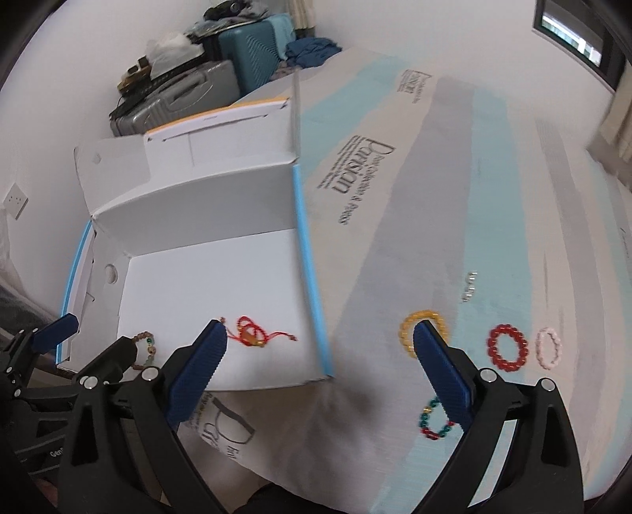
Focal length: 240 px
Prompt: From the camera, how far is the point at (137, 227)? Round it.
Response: about 30 cm

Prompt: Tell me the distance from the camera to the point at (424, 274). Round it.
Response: about 32 cm

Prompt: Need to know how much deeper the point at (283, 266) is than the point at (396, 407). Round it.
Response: about 9 cm

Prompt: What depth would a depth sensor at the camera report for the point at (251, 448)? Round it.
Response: about 22 cm

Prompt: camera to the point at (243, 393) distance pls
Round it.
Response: about 25 cm

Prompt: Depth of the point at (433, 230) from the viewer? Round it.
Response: about 36 cm

